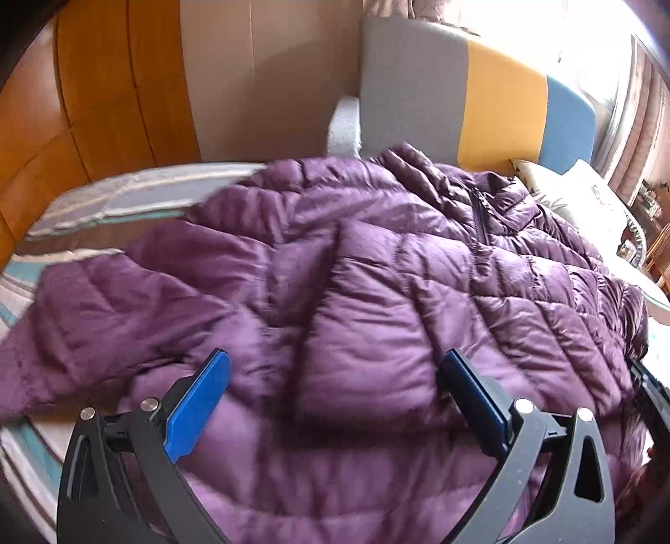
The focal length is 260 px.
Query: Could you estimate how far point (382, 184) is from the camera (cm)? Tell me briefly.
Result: Around 20.2 centimetres.
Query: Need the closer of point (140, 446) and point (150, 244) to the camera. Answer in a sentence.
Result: The closer one is point (140, 446).
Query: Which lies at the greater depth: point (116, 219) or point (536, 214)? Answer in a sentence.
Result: Point (116, 219), it's more distant.
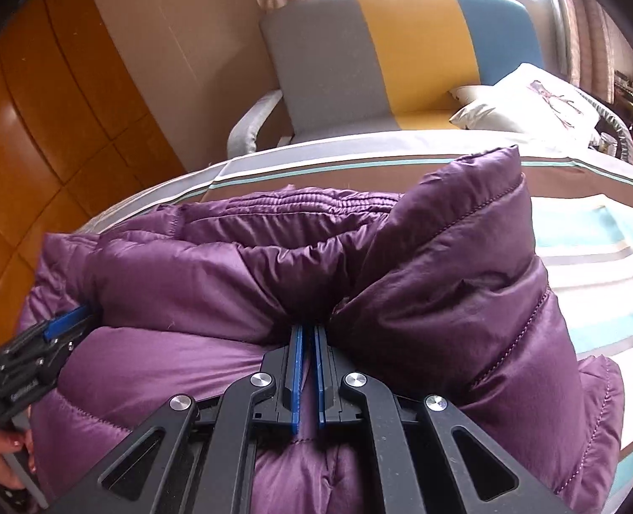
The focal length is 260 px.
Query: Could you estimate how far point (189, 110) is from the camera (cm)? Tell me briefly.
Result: Around 117.6 centimetres.
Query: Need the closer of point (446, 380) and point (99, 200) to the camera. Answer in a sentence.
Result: The closer one is point (446, 380).
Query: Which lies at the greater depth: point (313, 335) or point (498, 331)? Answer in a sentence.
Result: Point (313, 335), it's more distant.
